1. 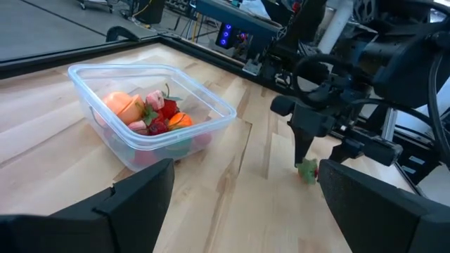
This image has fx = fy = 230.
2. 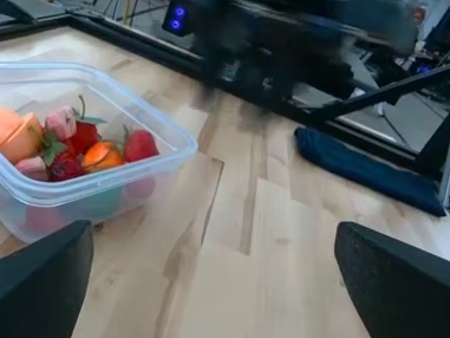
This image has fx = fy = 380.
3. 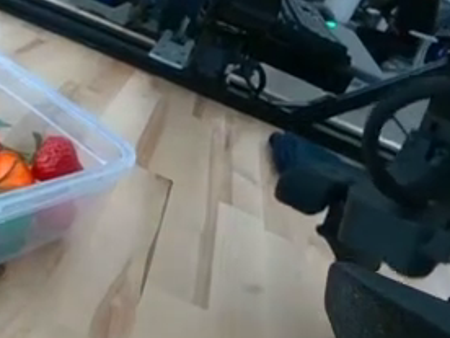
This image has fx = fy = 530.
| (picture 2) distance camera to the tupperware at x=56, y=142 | 30.9 cm |
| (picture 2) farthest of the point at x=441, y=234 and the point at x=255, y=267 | the point at x=441, y=234 |
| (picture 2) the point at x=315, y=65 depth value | 25.6 cm |
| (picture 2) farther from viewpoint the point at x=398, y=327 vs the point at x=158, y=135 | the point at x=158, y=135 |
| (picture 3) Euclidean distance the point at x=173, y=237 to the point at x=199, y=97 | 33.9 cm |
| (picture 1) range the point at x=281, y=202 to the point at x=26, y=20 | 296.8 cm |
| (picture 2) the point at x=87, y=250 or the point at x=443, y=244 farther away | the point at x=443, y=244 |
